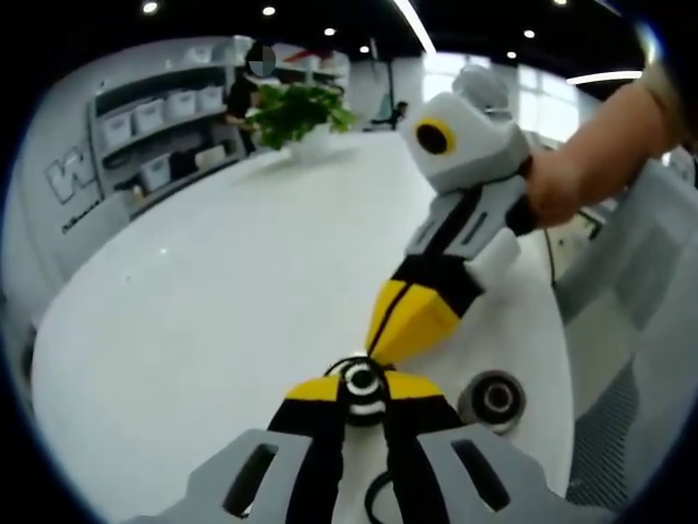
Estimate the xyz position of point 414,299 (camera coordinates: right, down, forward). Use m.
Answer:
(0.028, 0.016, 0.112)

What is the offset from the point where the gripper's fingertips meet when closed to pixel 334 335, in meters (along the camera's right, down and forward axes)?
(-0.021, -0.008, 0.055)

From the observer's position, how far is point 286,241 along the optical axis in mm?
288

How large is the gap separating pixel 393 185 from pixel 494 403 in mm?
414

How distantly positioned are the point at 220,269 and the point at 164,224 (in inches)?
15.97

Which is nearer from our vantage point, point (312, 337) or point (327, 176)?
point (312, 337)

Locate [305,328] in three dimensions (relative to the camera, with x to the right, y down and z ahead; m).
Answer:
(-0.041, 0.048, 0.178)

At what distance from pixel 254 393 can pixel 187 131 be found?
2.76 meters

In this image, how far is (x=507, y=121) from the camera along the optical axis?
0.10 metres

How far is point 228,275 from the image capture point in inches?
9.47

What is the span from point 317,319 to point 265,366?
57mm

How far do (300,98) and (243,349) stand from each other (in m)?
0.68

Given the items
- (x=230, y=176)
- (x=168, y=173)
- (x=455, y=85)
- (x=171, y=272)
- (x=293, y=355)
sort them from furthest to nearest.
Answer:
(x=168, y=173) > (x=230, y=176) > (x=171, y=272) > (x=293, y=355) > (x=455, y=85)

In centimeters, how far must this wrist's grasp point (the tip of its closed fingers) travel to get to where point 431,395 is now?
4.5

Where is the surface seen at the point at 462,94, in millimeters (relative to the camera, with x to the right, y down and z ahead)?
(62, -103, 99)

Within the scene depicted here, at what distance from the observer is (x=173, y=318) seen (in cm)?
18.8

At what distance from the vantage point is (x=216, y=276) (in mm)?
242

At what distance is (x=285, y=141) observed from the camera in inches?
25.08

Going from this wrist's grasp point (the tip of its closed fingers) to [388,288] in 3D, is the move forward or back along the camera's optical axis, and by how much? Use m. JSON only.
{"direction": "forward", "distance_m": 0.026}

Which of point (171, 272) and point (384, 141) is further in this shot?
point (384, 141)

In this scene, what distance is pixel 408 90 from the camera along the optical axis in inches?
138.94

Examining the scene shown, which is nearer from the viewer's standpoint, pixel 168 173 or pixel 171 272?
pixel 171 272

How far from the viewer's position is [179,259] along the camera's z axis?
0.29m

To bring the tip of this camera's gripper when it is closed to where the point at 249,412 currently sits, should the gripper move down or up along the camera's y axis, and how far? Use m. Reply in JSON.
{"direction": "down", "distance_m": 0.037}

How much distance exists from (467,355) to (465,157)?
132 mm

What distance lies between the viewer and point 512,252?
9.6cm

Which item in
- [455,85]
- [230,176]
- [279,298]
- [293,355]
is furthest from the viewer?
[230,176]
